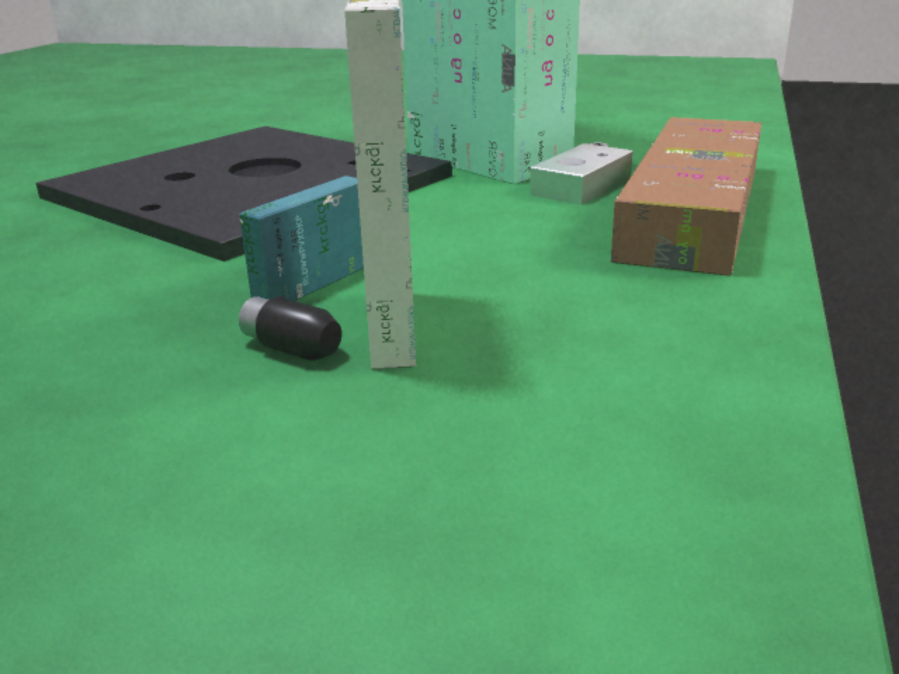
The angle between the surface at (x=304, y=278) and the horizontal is 90°.
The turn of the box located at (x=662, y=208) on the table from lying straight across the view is 69°.
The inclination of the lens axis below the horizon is 27°.
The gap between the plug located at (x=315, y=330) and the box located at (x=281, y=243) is 2 cm.
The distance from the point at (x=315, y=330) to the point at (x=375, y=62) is 10 cm.
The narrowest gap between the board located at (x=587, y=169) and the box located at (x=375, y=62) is 16 cm.
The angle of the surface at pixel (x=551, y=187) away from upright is 0°.
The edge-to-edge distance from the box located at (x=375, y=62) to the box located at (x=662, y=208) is 10 cm.
